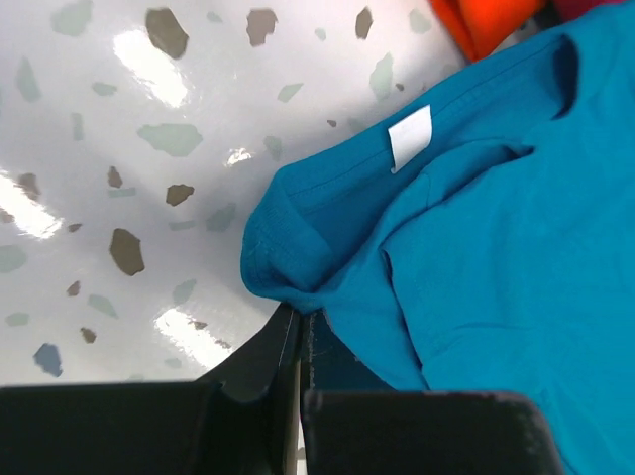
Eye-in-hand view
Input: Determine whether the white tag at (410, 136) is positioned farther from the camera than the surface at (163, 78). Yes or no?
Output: yes
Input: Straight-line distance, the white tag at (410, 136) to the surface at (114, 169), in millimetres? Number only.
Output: 136
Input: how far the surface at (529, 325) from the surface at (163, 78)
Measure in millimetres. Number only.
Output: 261
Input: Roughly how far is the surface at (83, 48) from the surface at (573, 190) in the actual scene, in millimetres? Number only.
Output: 282
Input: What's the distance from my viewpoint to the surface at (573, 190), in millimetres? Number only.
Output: 255
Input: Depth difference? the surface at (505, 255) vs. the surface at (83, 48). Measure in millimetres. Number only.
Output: 89
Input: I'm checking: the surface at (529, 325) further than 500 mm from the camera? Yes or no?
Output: no
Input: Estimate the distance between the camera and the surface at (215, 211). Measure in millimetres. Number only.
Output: 180
